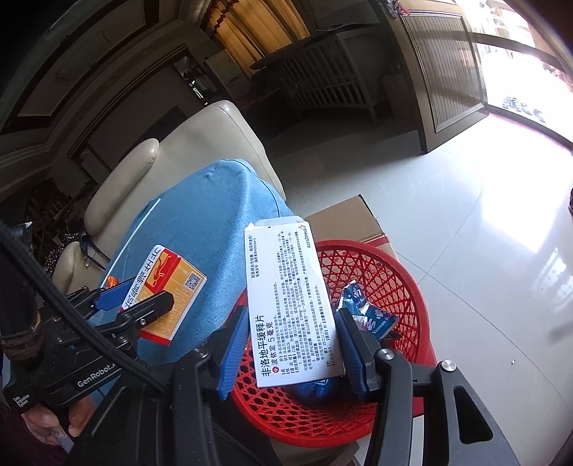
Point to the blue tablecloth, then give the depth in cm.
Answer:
[215, 222], 36.2 cm

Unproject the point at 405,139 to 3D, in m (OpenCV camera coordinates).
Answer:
(0.784, -0.766, 1.203)

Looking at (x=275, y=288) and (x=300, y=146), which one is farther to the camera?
(x=300, y=146)

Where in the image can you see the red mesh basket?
(394, 272)

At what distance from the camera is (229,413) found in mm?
243

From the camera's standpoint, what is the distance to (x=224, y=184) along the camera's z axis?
0.454 m

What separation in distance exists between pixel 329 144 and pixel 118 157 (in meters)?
4.357

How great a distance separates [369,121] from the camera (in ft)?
5.140

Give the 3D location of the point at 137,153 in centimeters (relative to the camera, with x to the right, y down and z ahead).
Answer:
(-63.3, -41.2, 68.3)

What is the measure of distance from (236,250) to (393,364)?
0.840ft

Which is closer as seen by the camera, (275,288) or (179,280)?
(275,288)

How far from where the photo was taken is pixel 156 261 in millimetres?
174

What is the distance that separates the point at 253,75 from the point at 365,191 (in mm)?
3704

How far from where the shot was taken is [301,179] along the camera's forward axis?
149.7 cm

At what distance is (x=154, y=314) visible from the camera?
0.142m

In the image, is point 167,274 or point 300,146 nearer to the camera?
point 167,274

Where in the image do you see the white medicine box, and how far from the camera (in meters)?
[292,305], 0.117 meters

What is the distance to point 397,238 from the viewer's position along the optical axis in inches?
33.48

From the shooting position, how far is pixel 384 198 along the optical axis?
1.023 metres

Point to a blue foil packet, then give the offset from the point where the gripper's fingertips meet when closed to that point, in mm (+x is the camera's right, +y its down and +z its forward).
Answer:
(365, 308), offset (100, 38, 145)

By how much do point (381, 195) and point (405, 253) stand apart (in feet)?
1.268
